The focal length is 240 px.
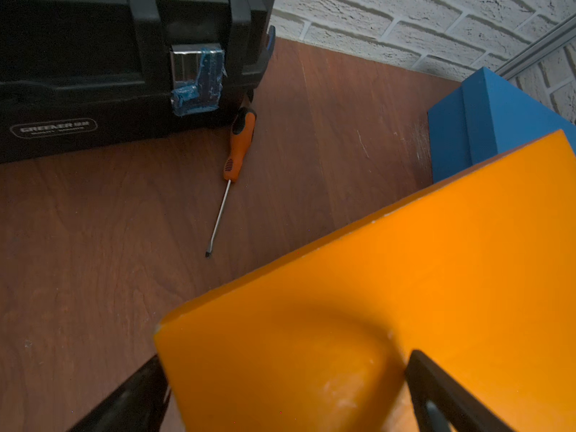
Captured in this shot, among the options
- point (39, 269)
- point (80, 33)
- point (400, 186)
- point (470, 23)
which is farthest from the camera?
point (470, 23)

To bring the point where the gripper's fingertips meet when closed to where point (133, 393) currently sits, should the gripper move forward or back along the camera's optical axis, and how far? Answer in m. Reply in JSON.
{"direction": "back", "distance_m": 0.022}

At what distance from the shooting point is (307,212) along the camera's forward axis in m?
0.368

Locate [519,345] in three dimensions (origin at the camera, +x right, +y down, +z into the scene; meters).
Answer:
(0.123, 0.065, 0.126)

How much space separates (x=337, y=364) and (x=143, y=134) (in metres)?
0.301

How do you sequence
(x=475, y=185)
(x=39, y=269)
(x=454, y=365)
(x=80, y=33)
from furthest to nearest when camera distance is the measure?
(x=39, y=269) > (x=80, y=33) > (x=475, y=185) > (x=454, y=365)

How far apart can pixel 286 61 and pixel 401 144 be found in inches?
10.53

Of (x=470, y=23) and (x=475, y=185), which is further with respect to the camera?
(x=470, y=23)

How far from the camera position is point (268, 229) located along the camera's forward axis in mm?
337

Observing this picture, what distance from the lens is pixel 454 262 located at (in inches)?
4.81

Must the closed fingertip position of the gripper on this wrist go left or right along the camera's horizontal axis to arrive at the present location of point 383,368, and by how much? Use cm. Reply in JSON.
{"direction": "right", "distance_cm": 4.1}

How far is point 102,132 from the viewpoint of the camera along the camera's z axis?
248mm

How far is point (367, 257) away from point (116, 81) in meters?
0.225

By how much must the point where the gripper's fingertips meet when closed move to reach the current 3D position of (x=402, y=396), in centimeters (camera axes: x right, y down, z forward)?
(4.9, 2.1, 0.9)

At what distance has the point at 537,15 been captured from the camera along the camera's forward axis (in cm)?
51.8

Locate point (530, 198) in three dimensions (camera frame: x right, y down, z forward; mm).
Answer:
(156, -11, 154)

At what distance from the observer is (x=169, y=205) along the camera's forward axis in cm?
29.5

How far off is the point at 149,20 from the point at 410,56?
0.586m

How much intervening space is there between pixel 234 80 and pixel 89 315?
26.3cm

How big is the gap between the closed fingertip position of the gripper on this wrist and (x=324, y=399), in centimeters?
2.1

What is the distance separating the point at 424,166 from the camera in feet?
1.635

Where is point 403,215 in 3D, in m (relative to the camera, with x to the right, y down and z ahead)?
(0.056, 0.000, 0.117)

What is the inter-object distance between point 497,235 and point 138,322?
12.56 inches

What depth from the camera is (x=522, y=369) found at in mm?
124

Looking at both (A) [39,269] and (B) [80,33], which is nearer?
(B) [80,33]

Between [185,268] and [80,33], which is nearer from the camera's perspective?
[80,33]

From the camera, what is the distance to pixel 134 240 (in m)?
0.273
